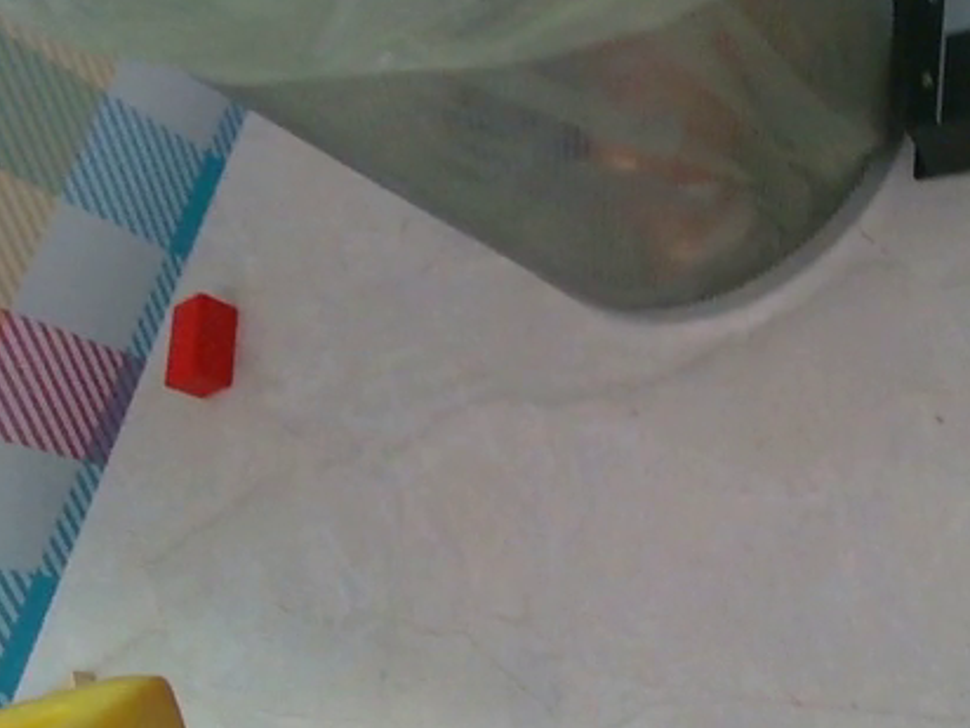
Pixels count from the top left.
If the bin located at (592, 159) stays put, which way does the small red block located at (201, 342) go to reach it, right or left?
Answer: right
As the frame is displayed, does the bin located at (592, 159) sit down or up from the small red block located at (201, 342)?
Answer: up
Which is it for the bin located at (592, 159) to reach the small red block located at (201, 342): farther from the camera, or closer to it?
Answer: farther
